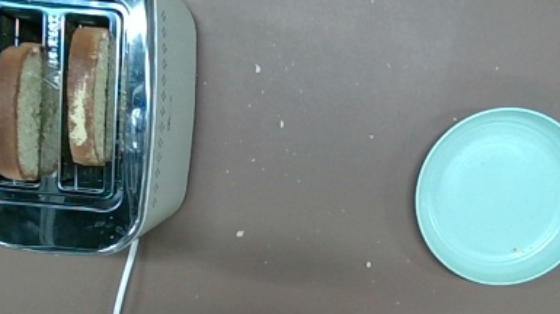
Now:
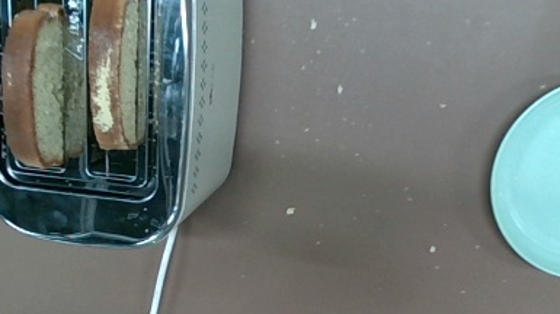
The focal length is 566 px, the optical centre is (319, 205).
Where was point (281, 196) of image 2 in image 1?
[231, 220]
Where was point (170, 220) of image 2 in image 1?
[133, 230]
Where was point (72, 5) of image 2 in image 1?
[51, 43]
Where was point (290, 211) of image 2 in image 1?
[239, 234]
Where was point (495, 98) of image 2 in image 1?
[415, 129]
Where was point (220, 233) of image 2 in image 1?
[176, 256]
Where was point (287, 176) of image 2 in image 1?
[236, 202]
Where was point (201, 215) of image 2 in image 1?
[158, 240]
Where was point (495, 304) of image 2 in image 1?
[426, 313]
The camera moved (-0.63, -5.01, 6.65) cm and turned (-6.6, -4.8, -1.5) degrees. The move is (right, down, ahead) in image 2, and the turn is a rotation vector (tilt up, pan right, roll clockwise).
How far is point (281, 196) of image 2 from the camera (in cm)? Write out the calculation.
Match in image 1: (231, 220)
Lens distortion: small
Corrected for the turn = (231, 220) rotated by (6.6, 4.8, 1.5) degrees = (279, 153)
Shift in y = 153 − 196 = -43 px
Pixels from centre = 153 − 205 = -52 px
Depth = (focal length × move down − pixels from centre × move ahead) ÷ shift = (566 × (-5.01) − (-52) × 6.65) ÷ (-43) = (-2835.66 − (-345.8)) ÷ (-43) = -2489.86 ÷ (-43) = 57.9 cm
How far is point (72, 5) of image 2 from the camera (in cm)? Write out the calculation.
Match in image 1: (51, 43)
Lens distortion: small
Corrected for the turn = (51, 43) rotated by (6.6, 4.8, 1.5) degrees = (103, -30)
Shift in y = -30 − 5 = -35 px
Pixels from centre = -30 − 205 = -235 px
Depth = (focal length × move down − pixels from centre × move ahead) ÷ shift = (566 × (-5.01) − (-235) × 6.65) ÷ (-35) = (-2835.66 − (-1562.75)) ÷ (-35) = -1272.91 ÷ (-35) = 36.4 cm
